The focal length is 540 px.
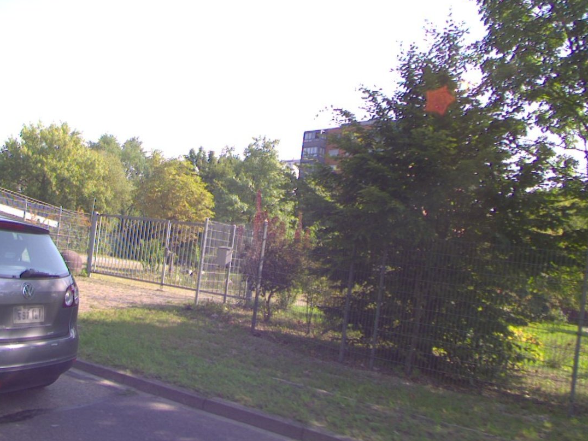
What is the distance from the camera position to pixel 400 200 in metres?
8.48

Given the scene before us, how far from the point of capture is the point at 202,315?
11.6m

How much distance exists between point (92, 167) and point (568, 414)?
4920 centimetres

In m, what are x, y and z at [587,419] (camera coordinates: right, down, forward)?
(3.62, 2.41, 7.28)

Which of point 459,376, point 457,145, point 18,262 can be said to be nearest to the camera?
point 18,262

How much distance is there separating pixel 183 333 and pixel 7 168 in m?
48.1

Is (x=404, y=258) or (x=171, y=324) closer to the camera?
(x=404, y=258)

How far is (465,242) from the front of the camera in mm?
8188

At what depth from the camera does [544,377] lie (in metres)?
10.5

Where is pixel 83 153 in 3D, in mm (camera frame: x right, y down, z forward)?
(-22237, -6854, 54739)

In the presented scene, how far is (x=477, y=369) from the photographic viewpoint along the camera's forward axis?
8.54 metres

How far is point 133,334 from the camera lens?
24.5 feet

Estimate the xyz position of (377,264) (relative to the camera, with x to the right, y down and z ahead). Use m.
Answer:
(1.42, 0.75, 9.70)

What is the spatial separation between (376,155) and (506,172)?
7.06 ft

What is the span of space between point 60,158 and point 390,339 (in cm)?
4623

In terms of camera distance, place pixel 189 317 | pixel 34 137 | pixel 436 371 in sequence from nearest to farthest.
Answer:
1. pixel 436 371
2. pixel 189 317
3. pixel 34 137

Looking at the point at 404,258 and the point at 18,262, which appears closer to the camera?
the point at 18,262

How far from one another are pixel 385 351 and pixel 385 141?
3946 mm

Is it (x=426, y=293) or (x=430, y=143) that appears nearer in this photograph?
(x=430, y=143)

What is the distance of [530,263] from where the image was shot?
8.57m

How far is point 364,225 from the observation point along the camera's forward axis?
322 inches

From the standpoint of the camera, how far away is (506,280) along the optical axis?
31.8 ft

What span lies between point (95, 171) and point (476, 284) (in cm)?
4723
